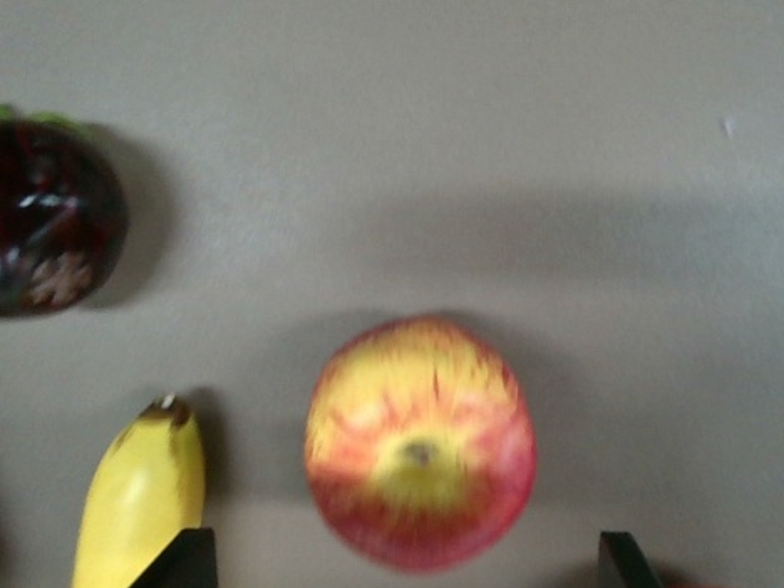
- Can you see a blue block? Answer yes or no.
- No.
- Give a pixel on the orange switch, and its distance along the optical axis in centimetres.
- I can't see the orange switch here.
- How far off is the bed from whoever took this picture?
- I don't see any bed in this image.
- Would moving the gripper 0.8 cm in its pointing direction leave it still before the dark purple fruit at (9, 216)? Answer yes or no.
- Yes.
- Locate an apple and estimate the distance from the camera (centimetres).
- (421, 463), 18 cm
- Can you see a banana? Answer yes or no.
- Yes.
